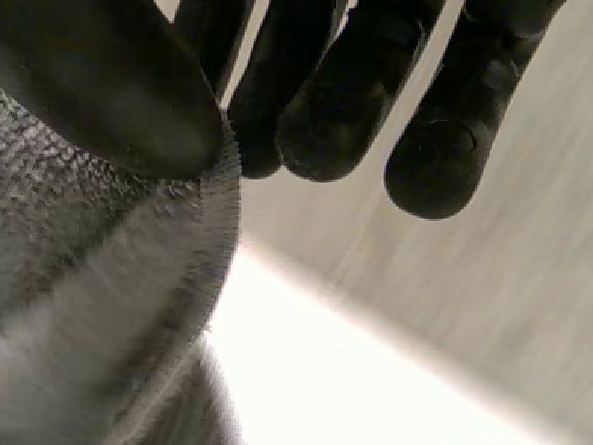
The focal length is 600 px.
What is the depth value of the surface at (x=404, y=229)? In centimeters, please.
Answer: ~70.7cm.
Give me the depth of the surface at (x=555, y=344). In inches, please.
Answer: ~24.9in.
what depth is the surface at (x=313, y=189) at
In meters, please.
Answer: ~0.761m.
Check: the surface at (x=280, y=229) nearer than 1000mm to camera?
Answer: Yes.
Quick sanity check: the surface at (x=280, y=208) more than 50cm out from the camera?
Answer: Yes.
